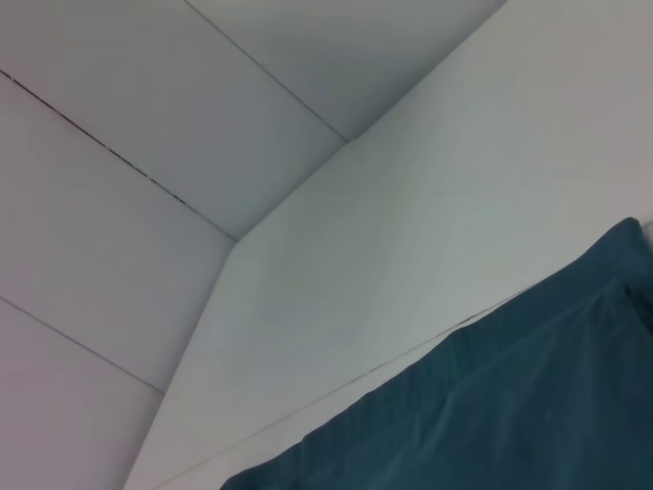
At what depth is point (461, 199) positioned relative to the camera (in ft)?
2.084

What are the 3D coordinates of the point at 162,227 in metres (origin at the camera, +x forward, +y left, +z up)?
(1.250, 0.342, 0.040)

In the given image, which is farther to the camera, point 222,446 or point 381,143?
point 381,143

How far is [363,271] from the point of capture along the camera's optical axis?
2.369 ft

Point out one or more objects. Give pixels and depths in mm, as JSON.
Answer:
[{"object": "shirt", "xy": [490, 409], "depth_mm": 412}]

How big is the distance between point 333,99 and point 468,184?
481 mm

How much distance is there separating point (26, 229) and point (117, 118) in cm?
27.0

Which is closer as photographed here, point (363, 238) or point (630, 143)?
point (630, 143)

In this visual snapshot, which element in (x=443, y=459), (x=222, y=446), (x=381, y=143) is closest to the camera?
(x=443, y=459)

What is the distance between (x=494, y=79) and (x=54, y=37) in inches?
30.76

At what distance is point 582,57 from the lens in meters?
0.615

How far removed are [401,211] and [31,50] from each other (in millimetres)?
797

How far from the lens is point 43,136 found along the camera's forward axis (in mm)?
1173

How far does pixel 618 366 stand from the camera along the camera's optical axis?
0.344 meters

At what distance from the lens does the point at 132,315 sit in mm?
1119

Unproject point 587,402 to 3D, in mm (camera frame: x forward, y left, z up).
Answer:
(343, -140, -86)

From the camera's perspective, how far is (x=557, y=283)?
17.20 inches

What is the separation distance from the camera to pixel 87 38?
3.563 ft
